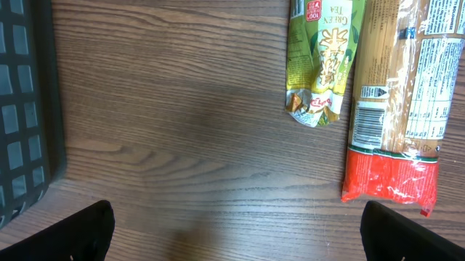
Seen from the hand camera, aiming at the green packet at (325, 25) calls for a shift up.
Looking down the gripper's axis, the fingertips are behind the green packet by 135 mm.
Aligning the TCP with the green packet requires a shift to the right.
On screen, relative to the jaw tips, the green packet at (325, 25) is higher.
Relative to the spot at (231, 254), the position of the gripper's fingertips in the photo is higher.
